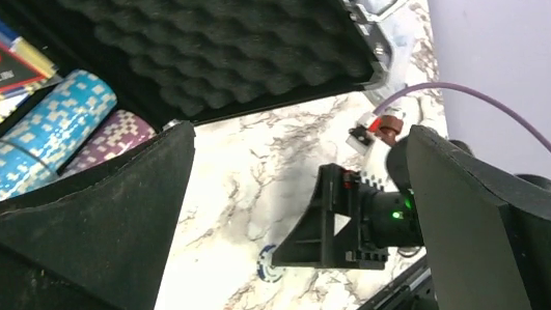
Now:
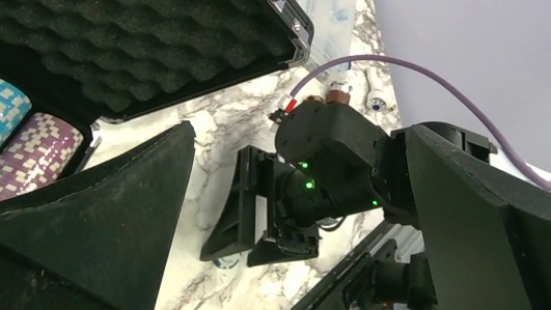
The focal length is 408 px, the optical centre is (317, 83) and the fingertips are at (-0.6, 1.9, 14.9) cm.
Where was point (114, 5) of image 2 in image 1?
[205, 16]
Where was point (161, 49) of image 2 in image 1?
[241, 61]
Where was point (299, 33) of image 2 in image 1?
[380, 57]
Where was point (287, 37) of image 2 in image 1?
[368, 60]
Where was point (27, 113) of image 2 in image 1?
[112, 109]
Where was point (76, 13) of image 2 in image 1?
[168, 21]
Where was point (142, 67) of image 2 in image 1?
[220, 77]
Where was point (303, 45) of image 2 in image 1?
[382, 68]
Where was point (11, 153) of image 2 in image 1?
[95, 146]
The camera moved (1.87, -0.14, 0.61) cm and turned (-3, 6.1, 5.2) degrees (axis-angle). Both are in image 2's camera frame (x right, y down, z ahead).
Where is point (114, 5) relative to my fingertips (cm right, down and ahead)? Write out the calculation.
Match in image 1: (205, 16)
Lens distortion: small
Corrected for the turn = (205, 16) rotated by (3, -6.1, -5.2) degrees = (148, 4)
Shift in x = 148 - 114 = 34 px
Pixels from centre = 148 - 317 = -169 px
Depth = (focal length · move right - pixels from centre · move ahead) / shift = (408 · 1.87 - (-169) · 0.61) / 34 = (762.96 - (-103.09)) / 34 = 866.05 / 34 = 25.5 cm
Right of the camera = (x - centre x) · depth / focal length = (114 - 317) · 25.5 / 408 = -12.7 cm
Down from the camera = (y - centre y) · depth / focal length = (5 - 83) · 25.5 / 408 = -4.9 cm
From the fingertips = (right, down, depth) - fingertips = (-12.7, -4.9, 25.5) - (-0.6, 1.9, 14.9) = (-12.1, -6.8, 10.6) cm
If I closed now, would that point be between the fingertips? no
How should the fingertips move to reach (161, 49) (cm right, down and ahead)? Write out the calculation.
Match in image 1: (241, 61)
Lens distortion: small
Corrected for the turn = (241, 61) rotated by (3, -6.1, -5.2) degrees = (192, 48)
Shift in x = 192 - 161 = 31 px
Pixels from centre = 192 - 317 = -125 px
Depth = (focal length · move right - pixels from centre · move ahead) / shift = (408 · 1.87 - (-125) · 0.61) / 31 = (762.96 - (-76.25)) / 31 = 839.21 / 31 = 27.1 cm
Right of the camera = (x - centre x) · depth / focal length = (161 - 317) · 27.1 / 408 = -10.4 cm
Down from the camera = (y - centre y) · depth / focal length = (49 - 83) · 27.1 / 408 = -2.3 cm
From the fingertips = (right, down, depth) - fingertips = (-10.4, -2.3, 27.1) - (-0.6, 1.9, 14.9) = (-9.8, -4.2, 12.2) cm
If I closed now, would that point be between the fingertips? no
